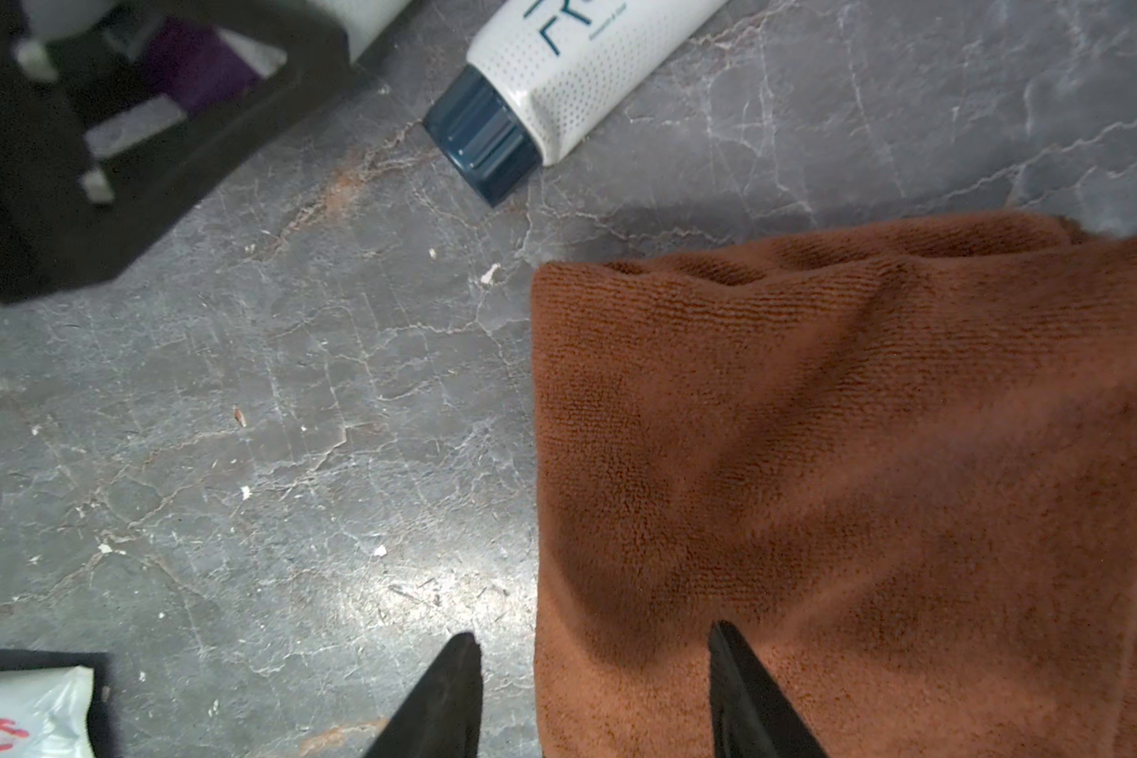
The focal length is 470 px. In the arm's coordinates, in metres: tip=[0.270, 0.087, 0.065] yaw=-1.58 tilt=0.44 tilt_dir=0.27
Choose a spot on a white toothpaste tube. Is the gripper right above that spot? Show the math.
White toothpaste tube: at (556, 56)
Going straight down, the gripper lands at: (608, 608)
Gap right in the image ≈ -0.012 m
Gap up in the image ≈ 0.128 m
Image right, in the arm's axes = (cos(yaw), sin(yaw)) = (cos(-1.58), sin(-1.58)) = (-0.009, -1.000)
Image up, in the arm's axes = (-sin(yaw), cos(yaw)) = (1.000, -0.009)
Move = gap right · image right + gap up · image up = -0.012 · (-0.009, -1.000) + 0.128 · (1.000, -0.009) = (0.128, 0.011) m
Goal = tip + move = (0.270, 0.087) + (0.128, 0.011) = (0.398, 0.098) m
Length of the move = √(0.128² + 0.011²) = 0.128 m
Lined up (within 0.02 m)? 0.128 ≥ 0.02, so no
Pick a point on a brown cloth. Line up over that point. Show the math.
Brown cloth: at (864, 434)
Going straight down, the gripper lands at: (608, 608)
Gap right in the image ≈ 0.063 m
Gap up in the image ≈ 0.046 m
Image right, in the arm's axes = (cos(yaw), sin(yaw)) = (cos(-1.58), sin(-1.58)) = (-0.009, -1.000)
Image up, in the arm's axes = (-sin(yaw), cos(yaw)) = (1.000, -0.009)
Move = gap right · image right + gap up · image up = 0.063 · (-0.009, -1.000) + 0.046 · (1.000, -0.009) = (0.045, -0.063) m
Goal = tip + move = (0.270, 0.087) + (0.045, -0.063) = (0.315, 0.024) m
Length of the move = √(0.045² + (-0.063)²) = 0.077 m
Lined up before the move (within 0.02 m)? 0.077 ≥ 0.02, so no
